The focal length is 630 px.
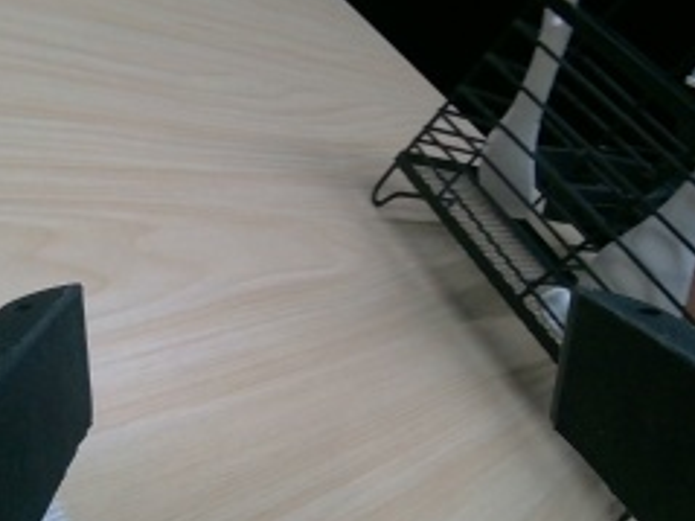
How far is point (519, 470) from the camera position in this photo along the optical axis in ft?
0.84

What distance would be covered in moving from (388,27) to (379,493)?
5.107ft

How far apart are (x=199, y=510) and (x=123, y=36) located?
253 millimetres

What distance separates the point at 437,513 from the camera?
0.21 m

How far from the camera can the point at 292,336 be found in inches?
8.95

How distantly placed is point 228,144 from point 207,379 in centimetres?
14.6

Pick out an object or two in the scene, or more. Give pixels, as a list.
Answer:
- basket [463,205]

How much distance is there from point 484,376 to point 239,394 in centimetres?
13.7

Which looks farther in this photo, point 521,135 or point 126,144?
point 521,135

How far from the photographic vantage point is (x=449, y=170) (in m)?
0.37

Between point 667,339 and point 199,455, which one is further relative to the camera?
point 199,455

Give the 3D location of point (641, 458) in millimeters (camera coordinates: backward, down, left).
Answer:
(-83, 25, -36)

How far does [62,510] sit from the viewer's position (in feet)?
0.44

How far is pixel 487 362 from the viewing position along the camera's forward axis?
301mm

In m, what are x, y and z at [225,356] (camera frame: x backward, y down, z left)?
(-0.200, 0.031, 0.040)

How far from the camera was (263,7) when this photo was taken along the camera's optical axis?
1.607ft

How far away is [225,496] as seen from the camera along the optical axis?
0.16 m

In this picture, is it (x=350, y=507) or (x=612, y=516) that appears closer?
(x=350, y=507)
